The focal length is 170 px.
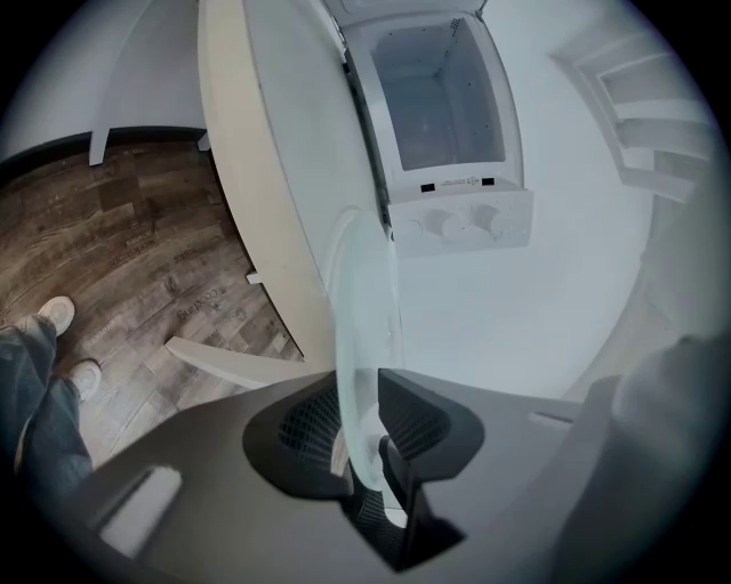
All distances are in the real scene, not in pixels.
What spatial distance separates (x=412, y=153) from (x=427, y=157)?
2.4 cm

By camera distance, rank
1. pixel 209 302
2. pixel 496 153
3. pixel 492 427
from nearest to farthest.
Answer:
1. pixel 492 427
2. pixel 496 153
3. pixel 209 302

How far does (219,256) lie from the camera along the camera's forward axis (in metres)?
0.736

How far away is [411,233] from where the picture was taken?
26.6 centimetres

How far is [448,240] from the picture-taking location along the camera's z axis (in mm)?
257

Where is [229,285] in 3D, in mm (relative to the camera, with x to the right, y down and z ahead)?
(-712, -20, 781)

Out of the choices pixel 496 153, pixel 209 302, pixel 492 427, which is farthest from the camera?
pixel 209 302

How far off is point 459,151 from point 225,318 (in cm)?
108.3

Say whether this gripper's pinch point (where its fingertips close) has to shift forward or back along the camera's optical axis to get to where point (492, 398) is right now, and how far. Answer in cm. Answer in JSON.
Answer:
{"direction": "back", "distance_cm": 5.4}

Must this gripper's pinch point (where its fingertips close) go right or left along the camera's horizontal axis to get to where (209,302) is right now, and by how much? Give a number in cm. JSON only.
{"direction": "left", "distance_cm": 75.3}

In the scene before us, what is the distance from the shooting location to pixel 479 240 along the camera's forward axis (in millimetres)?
245

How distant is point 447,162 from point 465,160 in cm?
3.1

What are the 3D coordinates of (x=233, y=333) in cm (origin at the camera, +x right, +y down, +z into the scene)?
(-69.3, 23.6, 78.0)

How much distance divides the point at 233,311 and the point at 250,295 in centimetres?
14.3

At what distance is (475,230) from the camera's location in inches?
9.41

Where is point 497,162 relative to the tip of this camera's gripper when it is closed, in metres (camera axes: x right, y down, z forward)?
(0.208, -0.259, 0.089)

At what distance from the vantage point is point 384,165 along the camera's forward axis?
0.243 metres

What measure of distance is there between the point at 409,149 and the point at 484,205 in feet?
0.477

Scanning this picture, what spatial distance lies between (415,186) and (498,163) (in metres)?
0.148

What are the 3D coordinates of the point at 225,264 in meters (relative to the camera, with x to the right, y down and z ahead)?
(-0.728, -0.134, 0.766)

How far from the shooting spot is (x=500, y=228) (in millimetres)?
224

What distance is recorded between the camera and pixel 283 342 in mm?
1097

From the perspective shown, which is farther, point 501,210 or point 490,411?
point 501,210

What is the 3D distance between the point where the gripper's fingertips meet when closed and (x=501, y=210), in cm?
28.9

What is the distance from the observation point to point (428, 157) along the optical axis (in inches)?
8.81

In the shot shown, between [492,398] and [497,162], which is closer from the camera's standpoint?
[492,398]

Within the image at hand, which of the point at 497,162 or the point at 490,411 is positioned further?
the point at 497,162
